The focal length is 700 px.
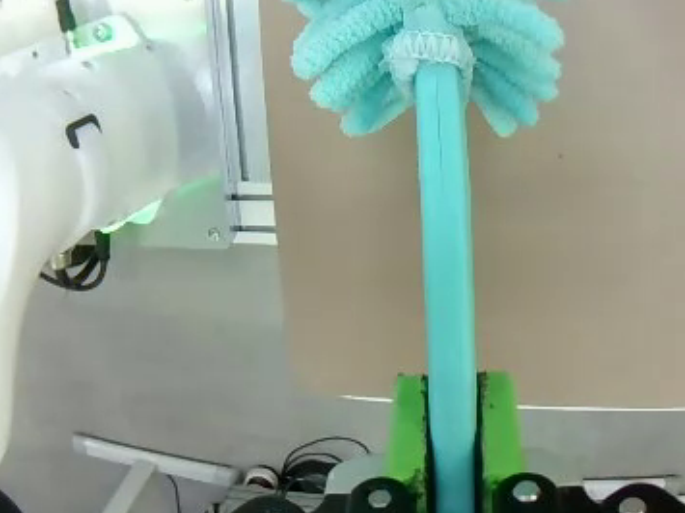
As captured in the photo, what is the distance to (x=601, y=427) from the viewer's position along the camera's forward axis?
141.8 cm

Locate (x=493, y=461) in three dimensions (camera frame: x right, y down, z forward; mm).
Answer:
(26, 36, 117)

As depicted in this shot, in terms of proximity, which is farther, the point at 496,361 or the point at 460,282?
the point at 496,361

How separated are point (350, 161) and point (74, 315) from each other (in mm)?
1446

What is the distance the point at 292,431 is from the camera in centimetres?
165.6

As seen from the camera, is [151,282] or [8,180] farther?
[151,282]

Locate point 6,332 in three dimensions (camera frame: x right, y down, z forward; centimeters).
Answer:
(-18.4, 4.3, 35.0)

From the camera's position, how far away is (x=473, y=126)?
402mm

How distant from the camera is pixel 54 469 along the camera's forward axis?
1947mm

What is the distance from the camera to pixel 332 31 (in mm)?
134

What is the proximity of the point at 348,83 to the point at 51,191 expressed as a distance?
31.3cm

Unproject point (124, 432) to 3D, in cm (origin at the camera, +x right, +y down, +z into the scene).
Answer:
(-59.9, 48.3, 180.0)

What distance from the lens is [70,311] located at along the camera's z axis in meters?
1.679

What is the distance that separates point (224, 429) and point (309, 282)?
4.383 ft

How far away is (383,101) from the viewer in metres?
0.145

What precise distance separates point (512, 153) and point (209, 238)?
12.27 inches

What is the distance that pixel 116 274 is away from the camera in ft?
5.247

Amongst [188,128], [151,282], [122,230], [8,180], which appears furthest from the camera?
[151,282]

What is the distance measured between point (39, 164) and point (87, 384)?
151.3 cm

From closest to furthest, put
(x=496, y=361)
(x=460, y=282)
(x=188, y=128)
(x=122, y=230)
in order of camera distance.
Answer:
(x=460, y=282), (x=496, y=361), (x=188, y=128), (x=122, y=230)

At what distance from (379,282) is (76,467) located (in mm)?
1786

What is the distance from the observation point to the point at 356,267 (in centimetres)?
45.5
